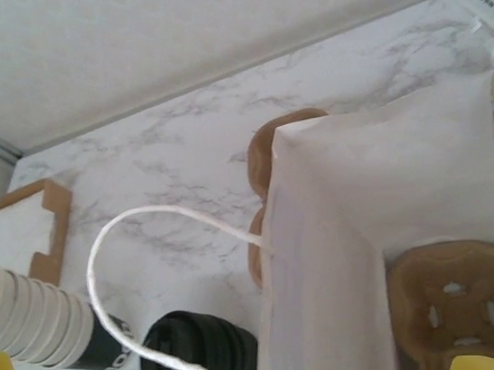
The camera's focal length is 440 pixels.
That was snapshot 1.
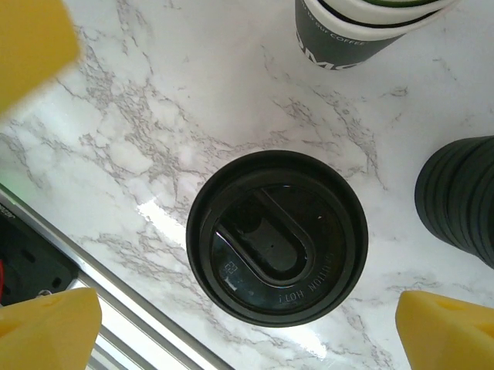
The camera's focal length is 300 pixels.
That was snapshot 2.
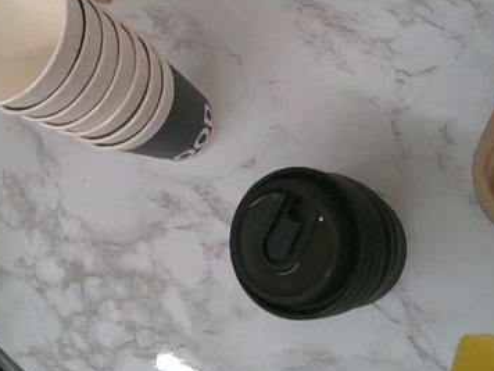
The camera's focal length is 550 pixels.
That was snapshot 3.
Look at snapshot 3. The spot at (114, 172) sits 20.2 inches from the camera.
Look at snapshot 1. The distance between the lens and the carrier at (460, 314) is 15.5 inches.
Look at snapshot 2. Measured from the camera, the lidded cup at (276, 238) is 5.3 inches away.
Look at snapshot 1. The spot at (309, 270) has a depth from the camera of 10.3 inches.
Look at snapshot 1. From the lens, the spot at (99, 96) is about 32.4 inches away.
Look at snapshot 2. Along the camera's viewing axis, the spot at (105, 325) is 11.0 inches out.
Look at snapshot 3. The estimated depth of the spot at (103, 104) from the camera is 13.1 inches.
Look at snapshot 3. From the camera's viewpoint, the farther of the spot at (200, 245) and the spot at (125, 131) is the spot at (200, 245).
